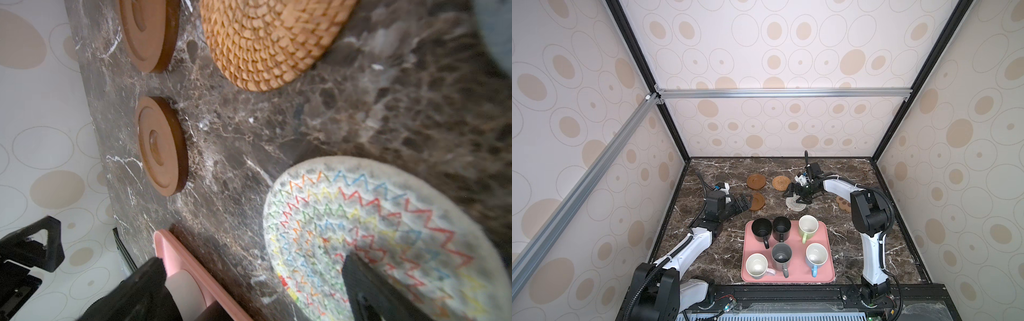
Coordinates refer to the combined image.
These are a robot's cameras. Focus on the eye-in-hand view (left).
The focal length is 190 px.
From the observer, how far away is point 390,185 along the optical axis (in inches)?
3.02

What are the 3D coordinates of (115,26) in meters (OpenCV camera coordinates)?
(-0.183, -0.163, 0.242)

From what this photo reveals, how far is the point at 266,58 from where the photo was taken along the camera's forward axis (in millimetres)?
103

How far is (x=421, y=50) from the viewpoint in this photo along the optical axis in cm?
6.7

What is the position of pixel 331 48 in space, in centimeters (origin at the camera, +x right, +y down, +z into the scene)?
(3.5, -4.8, 8.5)

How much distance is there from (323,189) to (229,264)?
13.6 centimetres

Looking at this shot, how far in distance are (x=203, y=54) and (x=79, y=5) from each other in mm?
370

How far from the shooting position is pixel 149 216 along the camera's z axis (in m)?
0.329

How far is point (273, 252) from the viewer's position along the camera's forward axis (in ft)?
0.423

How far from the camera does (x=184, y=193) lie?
217 mm

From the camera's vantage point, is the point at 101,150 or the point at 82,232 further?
the point at 82,232

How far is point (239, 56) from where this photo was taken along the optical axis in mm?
114

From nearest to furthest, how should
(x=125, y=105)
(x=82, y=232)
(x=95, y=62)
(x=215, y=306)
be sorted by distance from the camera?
(x=215, y=306) < (x=125, y=105) < (x=95, y=62) < (x=82, y=232)

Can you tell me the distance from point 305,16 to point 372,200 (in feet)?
0.270

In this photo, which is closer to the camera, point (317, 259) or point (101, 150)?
point (317, 259)

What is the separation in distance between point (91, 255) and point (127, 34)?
0.710 m

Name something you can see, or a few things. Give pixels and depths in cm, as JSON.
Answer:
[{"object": "whitish coaster", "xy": [348, 225], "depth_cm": 9.1}]

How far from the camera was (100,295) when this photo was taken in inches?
26.23
